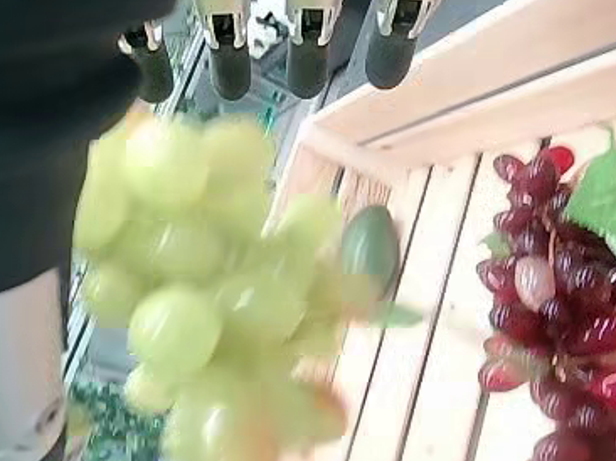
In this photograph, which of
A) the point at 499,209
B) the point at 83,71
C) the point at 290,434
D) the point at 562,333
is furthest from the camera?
the point at 499,209

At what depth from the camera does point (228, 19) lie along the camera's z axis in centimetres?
15.4

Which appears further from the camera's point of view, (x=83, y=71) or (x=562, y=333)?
(x=562, y=333)

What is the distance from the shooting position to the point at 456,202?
18.82 inches

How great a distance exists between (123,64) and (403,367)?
42.8 cm

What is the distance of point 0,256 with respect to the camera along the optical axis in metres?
0.067

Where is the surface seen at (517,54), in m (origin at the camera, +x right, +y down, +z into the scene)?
(0.127, -0.109, 0.347)

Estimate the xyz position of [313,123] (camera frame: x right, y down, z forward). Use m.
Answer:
(0.006, -0.110, 0.551)

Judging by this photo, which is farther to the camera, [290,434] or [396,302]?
[396,302]

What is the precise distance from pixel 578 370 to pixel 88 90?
311 mm

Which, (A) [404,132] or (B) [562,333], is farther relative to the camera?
(A) [404,132]

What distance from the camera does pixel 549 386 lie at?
313 mm

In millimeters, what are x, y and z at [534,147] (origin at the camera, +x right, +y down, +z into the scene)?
(164, -62, 417)

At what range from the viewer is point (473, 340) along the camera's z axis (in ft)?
1.331

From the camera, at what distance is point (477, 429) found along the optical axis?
1.239 ft

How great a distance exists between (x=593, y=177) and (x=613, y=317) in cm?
7.6

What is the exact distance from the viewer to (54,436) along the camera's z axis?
3.55 inches

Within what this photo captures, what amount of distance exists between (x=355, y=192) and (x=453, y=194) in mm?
112

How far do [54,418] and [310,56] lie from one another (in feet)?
0.406

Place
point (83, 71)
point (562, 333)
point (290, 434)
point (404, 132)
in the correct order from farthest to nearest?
point (404, 132) → point (562, 333) → point (290, 434) → point (83, 71)

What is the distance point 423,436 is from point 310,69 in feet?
1.084

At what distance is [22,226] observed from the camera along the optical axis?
0.066 m

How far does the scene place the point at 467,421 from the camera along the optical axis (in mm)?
386
